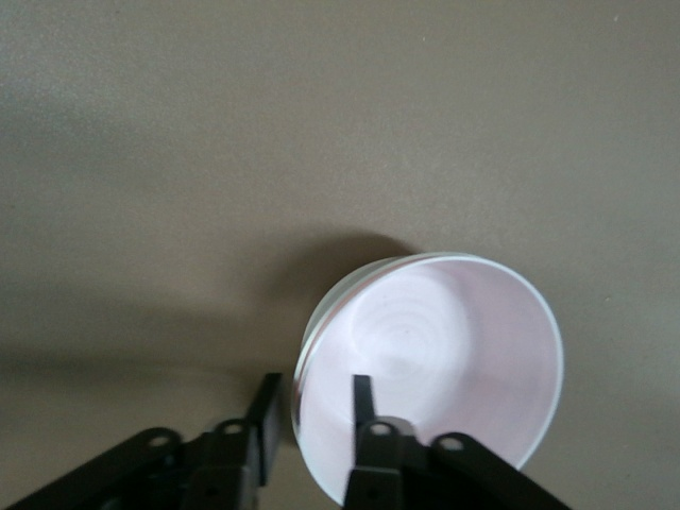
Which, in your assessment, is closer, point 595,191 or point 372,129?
point 372,129

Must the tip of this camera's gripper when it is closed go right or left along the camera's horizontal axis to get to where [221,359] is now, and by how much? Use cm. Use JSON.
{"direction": "left", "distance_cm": 4.6}

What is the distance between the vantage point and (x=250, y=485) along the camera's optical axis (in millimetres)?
100

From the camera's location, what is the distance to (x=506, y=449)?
0.19 meters

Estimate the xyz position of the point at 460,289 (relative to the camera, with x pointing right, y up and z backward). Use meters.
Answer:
(0.055, -0.014, -0.195)

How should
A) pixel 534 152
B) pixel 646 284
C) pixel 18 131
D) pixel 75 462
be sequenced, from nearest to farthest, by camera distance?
pixel 18 131
pixel 75 462
pixel 534 152
pixel 646 284

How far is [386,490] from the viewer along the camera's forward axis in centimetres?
8.8

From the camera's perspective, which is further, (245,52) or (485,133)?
(485,133)

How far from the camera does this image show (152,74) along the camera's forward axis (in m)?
0.16

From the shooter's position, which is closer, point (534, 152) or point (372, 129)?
point (372, 129)

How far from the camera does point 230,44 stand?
168mm

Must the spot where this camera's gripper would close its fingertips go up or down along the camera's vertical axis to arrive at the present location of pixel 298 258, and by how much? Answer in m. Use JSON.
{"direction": "up", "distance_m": 0.063}

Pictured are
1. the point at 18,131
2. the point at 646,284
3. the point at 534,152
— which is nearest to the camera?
the point at 18,131

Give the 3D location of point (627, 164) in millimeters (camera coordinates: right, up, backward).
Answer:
(159, 53, -228)

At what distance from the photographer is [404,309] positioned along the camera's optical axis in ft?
0.64

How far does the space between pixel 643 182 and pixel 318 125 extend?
7.47 inches

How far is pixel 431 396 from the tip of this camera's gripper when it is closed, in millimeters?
71

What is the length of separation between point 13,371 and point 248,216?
115 millimetres

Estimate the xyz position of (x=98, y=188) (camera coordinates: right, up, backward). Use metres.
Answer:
(-0.099, 0.029, -0.165)

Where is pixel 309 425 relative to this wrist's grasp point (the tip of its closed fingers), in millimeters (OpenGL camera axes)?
(-3, -4, -1)

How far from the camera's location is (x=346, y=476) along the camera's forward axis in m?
0.16

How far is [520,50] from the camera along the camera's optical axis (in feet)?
0.66

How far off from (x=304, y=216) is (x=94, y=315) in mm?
99

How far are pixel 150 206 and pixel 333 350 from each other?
10.1 cm

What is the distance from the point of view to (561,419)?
0.813ft

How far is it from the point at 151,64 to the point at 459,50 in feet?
0.45

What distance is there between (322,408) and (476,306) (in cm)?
8.7
